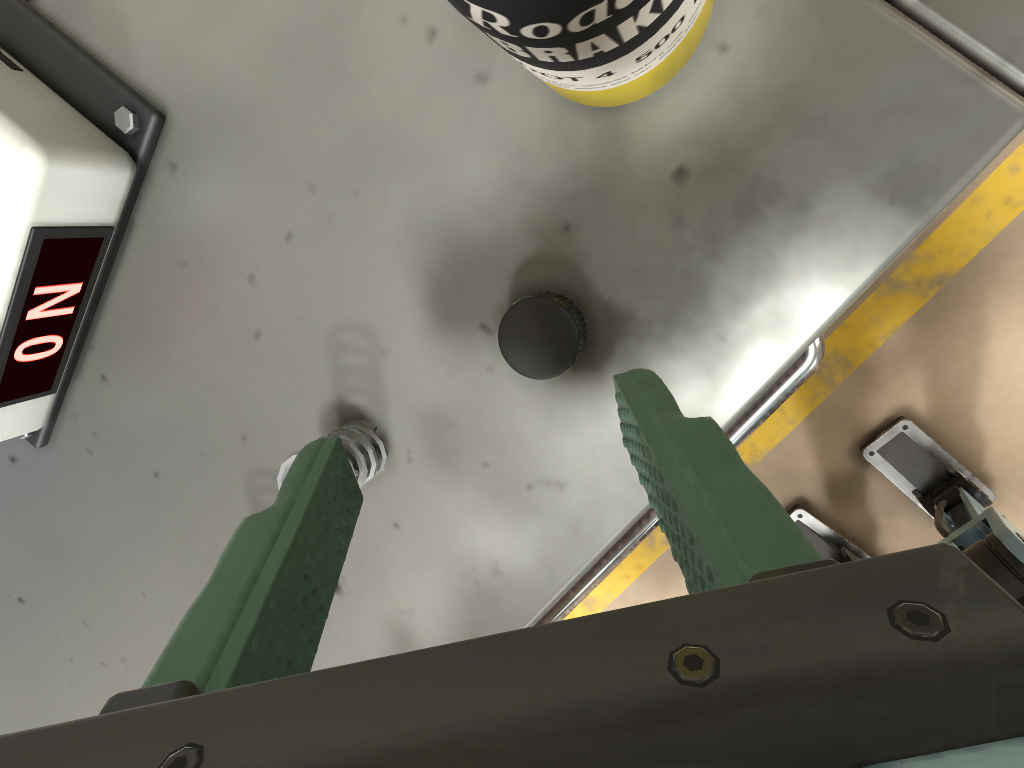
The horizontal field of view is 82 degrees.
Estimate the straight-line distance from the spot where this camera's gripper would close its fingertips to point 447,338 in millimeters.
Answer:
119

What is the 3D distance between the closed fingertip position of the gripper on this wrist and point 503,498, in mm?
130

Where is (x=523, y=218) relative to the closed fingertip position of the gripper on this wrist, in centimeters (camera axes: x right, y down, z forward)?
(1.2, -8.1, 8.8)

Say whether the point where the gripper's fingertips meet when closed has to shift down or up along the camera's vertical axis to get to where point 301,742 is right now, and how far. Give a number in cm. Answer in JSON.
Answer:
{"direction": "down", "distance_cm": 2.0}

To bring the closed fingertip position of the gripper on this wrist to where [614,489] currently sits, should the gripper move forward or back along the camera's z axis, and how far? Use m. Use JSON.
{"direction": "forward", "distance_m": 0.106}

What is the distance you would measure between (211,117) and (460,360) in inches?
6.31

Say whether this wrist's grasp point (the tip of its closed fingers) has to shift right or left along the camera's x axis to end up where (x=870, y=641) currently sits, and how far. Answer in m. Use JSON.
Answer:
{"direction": "right", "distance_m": 0.040}

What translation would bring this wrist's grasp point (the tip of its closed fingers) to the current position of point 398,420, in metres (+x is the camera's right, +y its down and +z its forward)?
(-0.047, 0.003, 0.130)

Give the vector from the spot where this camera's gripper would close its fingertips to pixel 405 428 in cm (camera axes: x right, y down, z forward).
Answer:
(-4.4, 0.7, 13.0)

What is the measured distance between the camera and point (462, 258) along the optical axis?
25.2 centimetres

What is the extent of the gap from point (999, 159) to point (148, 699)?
1159 millimetres

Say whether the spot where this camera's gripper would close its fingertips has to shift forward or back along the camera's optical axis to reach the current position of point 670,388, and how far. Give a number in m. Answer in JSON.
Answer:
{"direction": "forward", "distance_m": 0.087}

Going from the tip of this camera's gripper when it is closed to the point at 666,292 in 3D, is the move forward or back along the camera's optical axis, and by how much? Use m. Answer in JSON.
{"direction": "forward", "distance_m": 0.078}

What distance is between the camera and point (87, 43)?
0.282 m

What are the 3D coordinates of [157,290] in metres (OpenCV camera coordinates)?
(-0.184, -0.048, 0.307)

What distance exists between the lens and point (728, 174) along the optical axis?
0.699 ft

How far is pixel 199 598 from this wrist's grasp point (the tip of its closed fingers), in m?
0.072

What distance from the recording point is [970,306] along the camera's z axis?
0.925m

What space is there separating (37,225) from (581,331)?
236 millimetres

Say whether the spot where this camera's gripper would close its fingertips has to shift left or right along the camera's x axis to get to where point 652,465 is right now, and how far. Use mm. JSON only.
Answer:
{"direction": "right", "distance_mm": 35}
